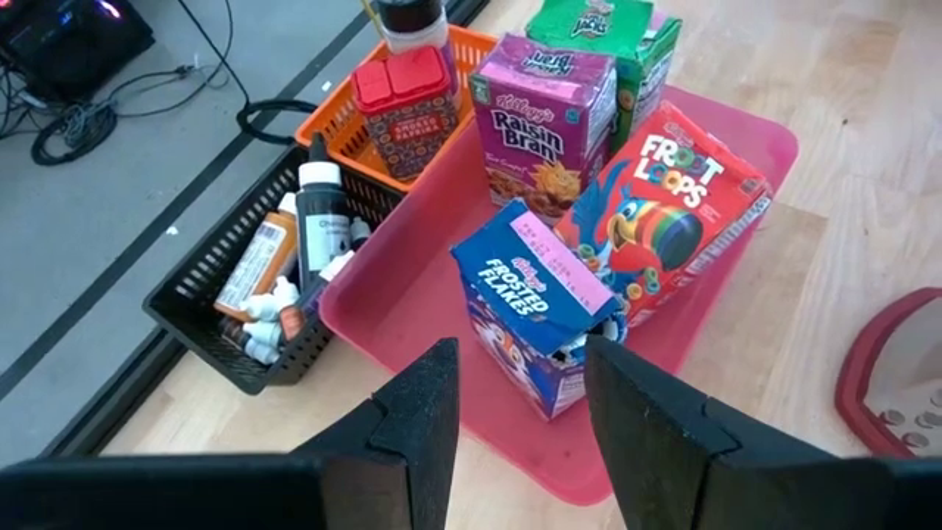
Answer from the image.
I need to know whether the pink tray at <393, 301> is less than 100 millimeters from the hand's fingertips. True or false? False.
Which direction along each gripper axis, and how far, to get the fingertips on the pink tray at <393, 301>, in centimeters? 6.7 centimeters left, 7.8 centimeters down, 20.7 centimeters forward.
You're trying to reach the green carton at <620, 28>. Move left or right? Right.
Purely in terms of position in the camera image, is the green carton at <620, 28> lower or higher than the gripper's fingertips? Higher.
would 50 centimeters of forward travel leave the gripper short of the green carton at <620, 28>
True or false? False.
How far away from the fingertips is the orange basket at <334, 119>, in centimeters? 31.5 centimeters.
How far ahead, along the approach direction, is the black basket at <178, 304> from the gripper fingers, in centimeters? 19.2 centimeters.
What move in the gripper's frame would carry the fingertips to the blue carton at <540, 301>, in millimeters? 17 millimeters right, 25 millimeters down, 86 millimeters forward.
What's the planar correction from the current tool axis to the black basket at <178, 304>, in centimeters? 20.9 centimeters left, 7.4 centimeters down.
